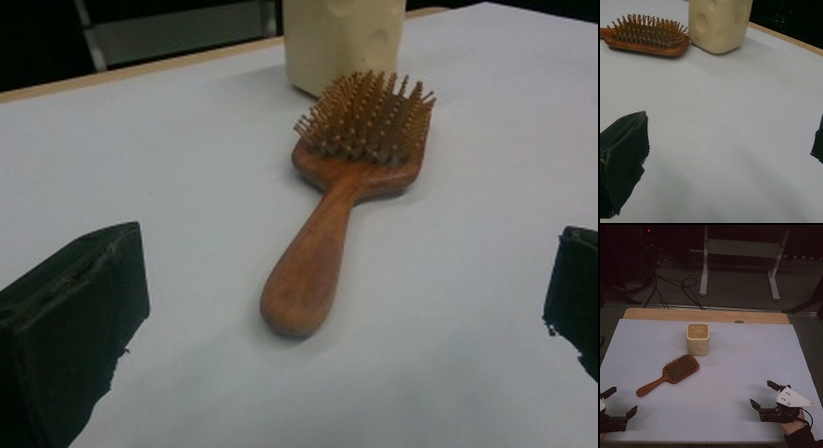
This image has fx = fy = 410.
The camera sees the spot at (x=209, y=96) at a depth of three hundred eighty-one millimetres.
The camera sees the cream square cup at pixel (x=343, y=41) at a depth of three hundred sixteen millimetres.
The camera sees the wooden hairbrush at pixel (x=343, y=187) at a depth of two hundred thirty millimetres.
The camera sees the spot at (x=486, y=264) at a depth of two hundred seven millimetres.
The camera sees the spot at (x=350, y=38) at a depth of three hundred fifteen millimetres.
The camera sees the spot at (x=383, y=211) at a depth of two hundred forty-one millimetres.
